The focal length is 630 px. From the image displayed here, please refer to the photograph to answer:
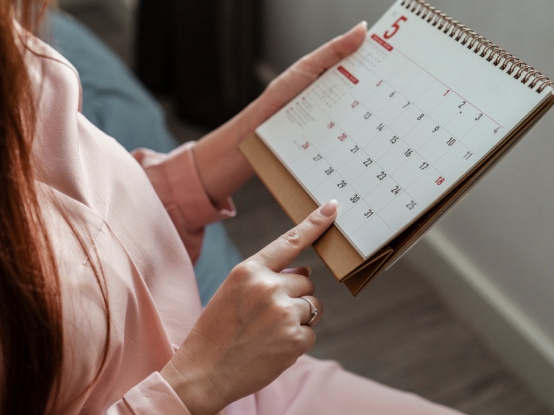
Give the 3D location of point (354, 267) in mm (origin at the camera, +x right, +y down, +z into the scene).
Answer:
(72, 56, 595)

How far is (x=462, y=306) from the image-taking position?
1.33 metres

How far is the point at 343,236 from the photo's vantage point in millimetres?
615

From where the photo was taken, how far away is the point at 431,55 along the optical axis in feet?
2.19

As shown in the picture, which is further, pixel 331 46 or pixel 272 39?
pixel 272 39

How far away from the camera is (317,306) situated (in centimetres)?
61

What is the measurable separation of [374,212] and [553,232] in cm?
58

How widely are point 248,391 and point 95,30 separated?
2125 mm

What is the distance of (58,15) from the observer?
5.08ft

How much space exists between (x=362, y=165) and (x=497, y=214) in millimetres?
622

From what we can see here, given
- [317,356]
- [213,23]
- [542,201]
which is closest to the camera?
[542,201]

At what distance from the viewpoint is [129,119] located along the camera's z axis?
1319 millimetres

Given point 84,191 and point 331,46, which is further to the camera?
point 331,46

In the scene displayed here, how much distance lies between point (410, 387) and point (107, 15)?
195 centimetres

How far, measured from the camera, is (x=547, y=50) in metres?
0.96

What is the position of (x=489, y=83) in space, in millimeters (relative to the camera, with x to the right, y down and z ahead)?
(200, -118, 608)

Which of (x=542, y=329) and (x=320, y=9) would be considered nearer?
(x=542, y=329)

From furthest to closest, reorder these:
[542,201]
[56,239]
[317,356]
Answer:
[317,356] → [542,201] → [56,239]

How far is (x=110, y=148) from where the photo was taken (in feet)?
2.34

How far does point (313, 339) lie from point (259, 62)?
133 centimetres

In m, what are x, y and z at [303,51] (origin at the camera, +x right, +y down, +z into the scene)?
(0.07, -0.40, 1.59)

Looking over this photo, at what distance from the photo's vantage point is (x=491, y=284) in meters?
1.25

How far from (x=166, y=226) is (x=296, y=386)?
0.86 ft
